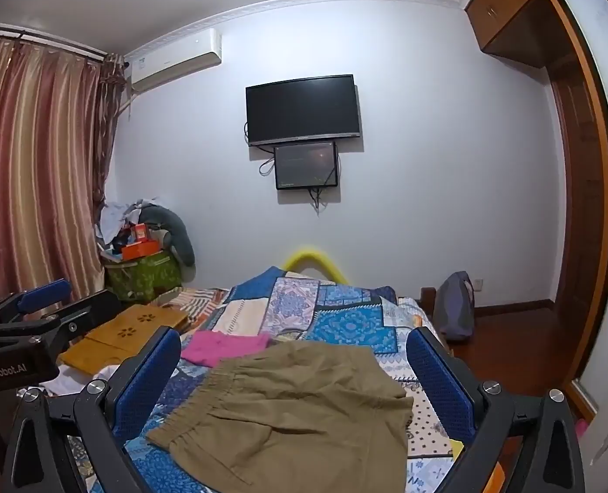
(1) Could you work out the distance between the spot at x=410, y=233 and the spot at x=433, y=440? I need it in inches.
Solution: Approximately 59.2 inches
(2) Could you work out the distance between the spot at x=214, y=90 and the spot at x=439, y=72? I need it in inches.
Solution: Approximately 64.3 inches
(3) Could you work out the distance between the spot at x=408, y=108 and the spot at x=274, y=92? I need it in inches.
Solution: Approximately 35.0 inches
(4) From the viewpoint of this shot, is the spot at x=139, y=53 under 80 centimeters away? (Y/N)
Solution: N
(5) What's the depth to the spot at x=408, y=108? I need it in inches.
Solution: Approximately 59.7 inches
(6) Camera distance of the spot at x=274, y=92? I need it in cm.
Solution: Approximately 156.7 centimeters
